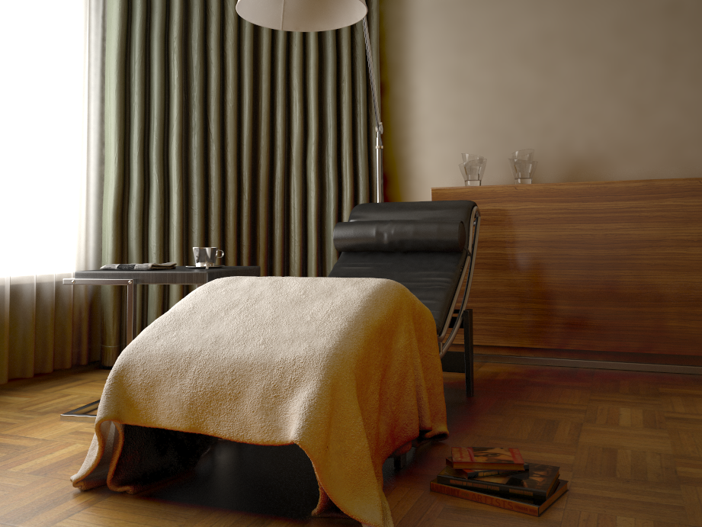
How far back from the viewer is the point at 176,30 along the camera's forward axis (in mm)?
3381

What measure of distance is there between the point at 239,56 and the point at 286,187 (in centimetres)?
76

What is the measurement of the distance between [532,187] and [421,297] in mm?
1110

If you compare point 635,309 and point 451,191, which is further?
point 451,191

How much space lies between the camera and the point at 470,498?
1.67 metres

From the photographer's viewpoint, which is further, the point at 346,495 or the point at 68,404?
the point at 68,404

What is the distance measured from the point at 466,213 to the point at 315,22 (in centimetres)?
103

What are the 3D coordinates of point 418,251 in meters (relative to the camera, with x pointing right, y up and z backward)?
(0.28, 0.05, -2.83)

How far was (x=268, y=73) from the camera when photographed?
143 inches

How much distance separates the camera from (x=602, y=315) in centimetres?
325

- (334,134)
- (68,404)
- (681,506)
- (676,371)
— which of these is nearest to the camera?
(681,506)

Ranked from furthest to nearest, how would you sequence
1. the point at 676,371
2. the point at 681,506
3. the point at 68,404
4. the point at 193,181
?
1. the point at 193,181
2. the point at 676,371
3. the point at 68,404
4. the point at 681,506

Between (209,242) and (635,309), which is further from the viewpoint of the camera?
(209,242)

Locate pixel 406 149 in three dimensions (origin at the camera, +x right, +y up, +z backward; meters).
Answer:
(0.34, 0.69, -4.04)

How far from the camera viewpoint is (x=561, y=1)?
144 inches

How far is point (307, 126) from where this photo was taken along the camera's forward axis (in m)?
3.76

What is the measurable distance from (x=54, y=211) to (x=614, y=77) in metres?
2.94

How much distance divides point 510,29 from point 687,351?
6.46 ft

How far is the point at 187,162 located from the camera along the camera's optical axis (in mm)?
3472

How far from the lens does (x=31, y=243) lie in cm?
297

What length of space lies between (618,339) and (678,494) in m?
1.62

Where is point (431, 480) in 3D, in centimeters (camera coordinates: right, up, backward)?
(20, -54, -174)

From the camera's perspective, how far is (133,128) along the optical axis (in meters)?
3.34
